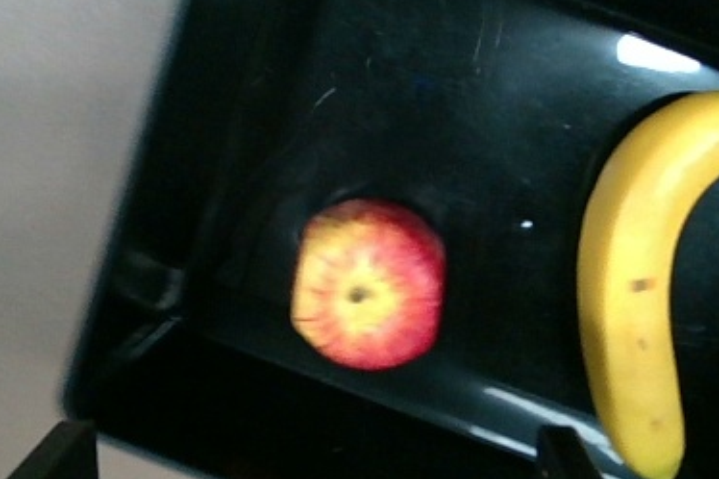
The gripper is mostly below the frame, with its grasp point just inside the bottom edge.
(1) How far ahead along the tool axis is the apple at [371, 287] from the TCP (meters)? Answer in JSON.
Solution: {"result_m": 0.142}
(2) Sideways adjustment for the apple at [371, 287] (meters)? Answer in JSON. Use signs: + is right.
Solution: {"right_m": 0.013}
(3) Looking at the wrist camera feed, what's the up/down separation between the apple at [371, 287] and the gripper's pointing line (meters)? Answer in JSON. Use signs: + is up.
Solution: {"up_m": 0.007}
